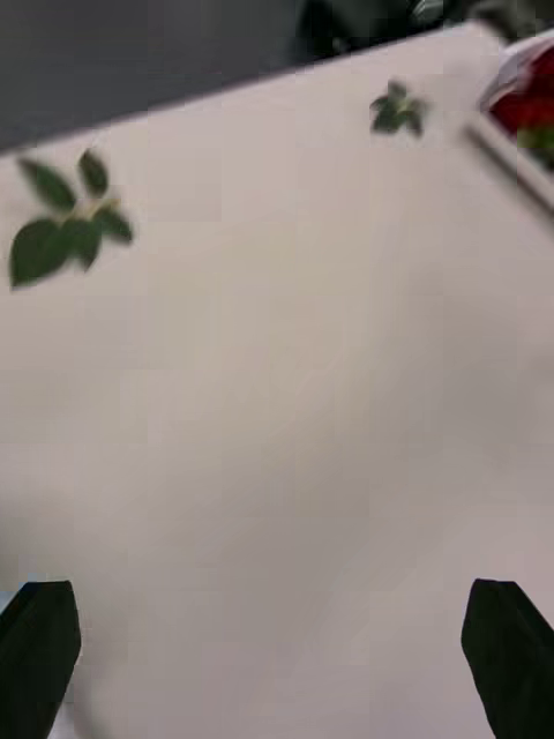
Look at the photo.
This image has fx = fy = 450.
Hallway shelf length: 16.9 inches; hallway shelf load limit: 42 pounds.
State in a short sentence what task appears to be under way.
The gripper seems to be handling or arranging plant cuttings on a table, though the exact task isn't clear.
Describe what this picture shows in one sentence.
A blurry view from above shows a pale tabletop with two sprigs of green leaves on it, something red and green at the upper right edge, and two dark gripper fingers at the bottom corners.
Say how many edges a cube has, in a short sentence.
A cube has 12 edges.
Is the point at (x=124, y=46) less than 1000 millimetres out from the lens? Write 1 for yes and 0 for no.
0
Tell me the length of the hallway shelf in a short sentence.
The hallway shelf is 16.9 inches long.
